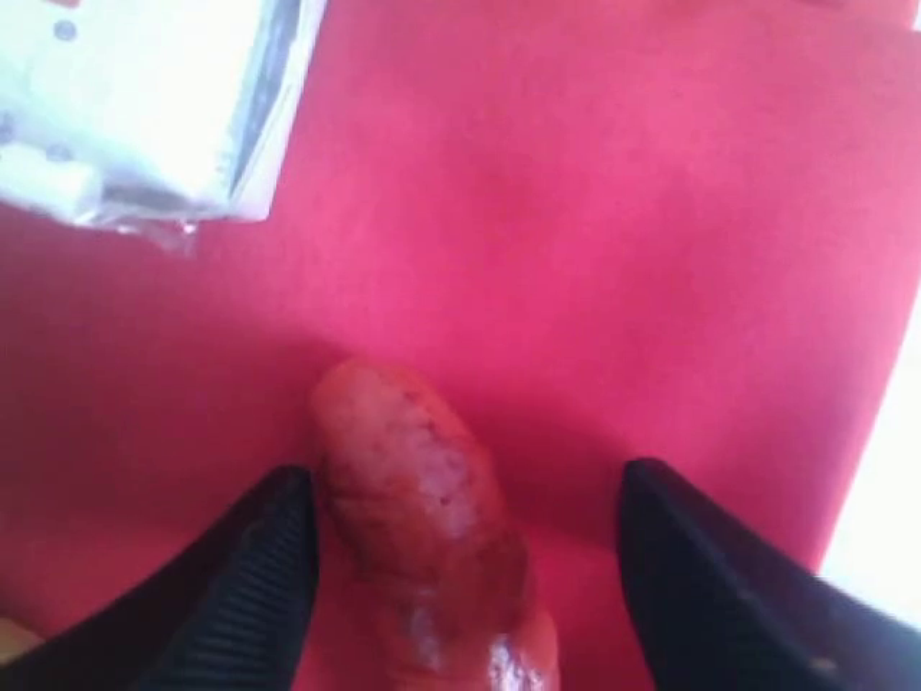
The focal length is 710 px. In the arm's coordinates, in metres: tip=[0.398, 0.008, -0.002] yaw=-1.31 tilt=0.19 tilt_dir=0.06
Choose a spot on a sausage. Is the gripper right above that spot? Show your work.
Sausage: at (418, 506)
Where the gripper would land: (467, 516)
Gap right in the picture ≈ -0.008 m
Gap up in the picture ≈ 0.007 m
Picture right, in the arm's axes = (cos(yaw), sin(yaw)) = (cos(-1.31), sin(-1.31)) = (0.258, -0.966)
Picture up, in the arm's axes = (-sin(yaw), cos(yaw)) = (0.966, 0.258)
Move = gap right * picture right + gap up * picture up = -0.008 * (0.258, -0.966) + 0.007 * (0.966, 0.258) = (0.005, 0.010) m
New position = tip + move = (0.398, 0.008) + (0.005, 0.010) = (0.403, 0.018) m
Length of the move = sqrt(0.005^2 + 0.010^2) = 0.011 m
Lined up (within 0.02 m)? 0.011 < 0.02, so yes
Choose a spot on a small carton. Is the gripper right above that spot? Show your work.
Small carton: at (144, 100)
Where the gripper would land: (467, 516)
Gap right in the picture ≈ -0.039 m
Gap up in the picture ≈ 0.062 m
Picture right, in the arm's axes = (cos(yaw), sin(yaw)) = (cos(-1.31), sin(-1.31)) = (0.258, -0.966)
Picture up, in the arm's axes = (-sin(yaw), cos(yaw)) = (0.966, 0.258)
Move = gap right * picture right + gap up * picture up = -0.039 * (0.258, -0.966) + 0.062 * (0.966, 0.258) = (0.050, 0.054) m
New position = tip + move = (0.398, 0.008) + (0.050, 0.054) = (0.448, 0.062) m
Length of the move = sqrt(0.050^2 + 0.054^2) = 0.074 m
Lined up (within 0.02 m)? 0.074 >= 0.02, so no
